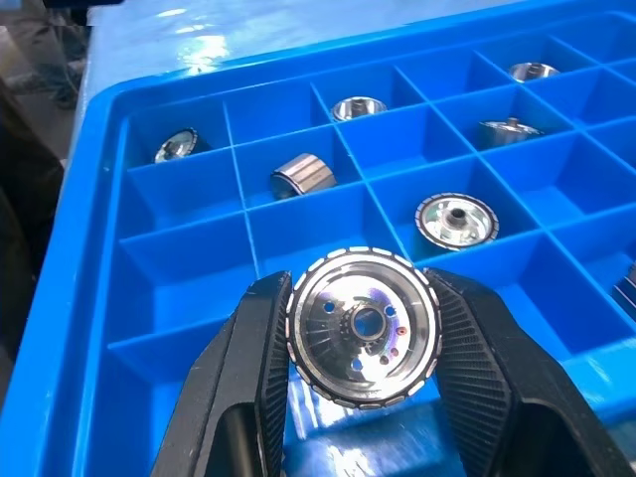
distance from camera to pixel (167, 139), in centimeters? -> 22.1 cm.
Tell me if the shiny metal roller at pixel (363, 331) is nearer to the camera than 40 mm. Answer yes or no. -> No.
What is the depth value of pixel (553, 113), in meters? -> 0.202 m.
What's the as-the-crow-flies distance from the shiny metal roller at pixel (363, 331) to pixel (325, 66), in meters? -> 0.184 m.
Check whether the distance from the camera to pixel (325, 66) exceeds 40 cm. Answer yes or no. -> No.
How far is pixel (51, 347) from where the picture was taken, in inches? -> 4.2 in.
